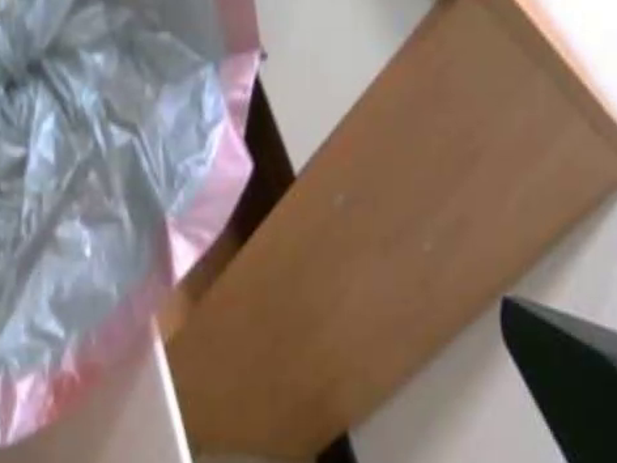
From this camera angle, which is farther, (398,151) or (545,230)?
(545,230)

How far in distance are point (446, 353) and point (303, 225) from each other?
301mm

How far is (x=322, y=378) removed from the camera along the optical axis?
27.04 inches

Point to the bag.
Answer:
(24, 109)

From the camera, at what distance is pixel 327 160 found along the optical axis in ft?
1.56

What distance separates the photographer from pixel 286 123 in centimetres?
50.0

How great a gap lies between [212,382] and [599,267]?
15.06 inches

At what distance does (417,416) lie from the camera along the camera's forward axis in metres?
0.75

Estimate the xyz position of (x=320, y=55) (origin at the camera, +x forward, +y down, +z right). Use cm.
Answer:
(48.6, -9.8, 0.8)

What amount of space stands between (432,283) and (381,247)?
0.10 metres

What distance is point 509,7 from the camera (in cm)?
44.2

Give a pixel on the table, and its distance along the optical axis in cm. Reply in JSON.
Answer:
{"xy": [416, 226], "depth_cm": 57.0}

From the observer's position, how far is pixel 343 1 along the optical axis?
0.48 metres

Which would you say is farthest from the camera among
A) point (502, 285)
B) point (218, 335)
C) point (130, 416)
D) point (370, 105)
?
point (502, 285)

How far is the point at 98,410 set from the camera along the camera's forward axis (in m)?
0.31

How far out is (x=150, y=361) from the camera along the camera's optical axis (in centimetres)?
28.4

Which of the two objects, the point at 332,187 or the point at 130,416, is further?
the point at 332,187

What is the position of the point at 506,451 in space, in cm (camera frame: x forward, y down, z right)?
(68.4, 17.0, 19.9)

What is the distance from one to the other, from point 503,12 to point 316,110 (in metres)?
0.13
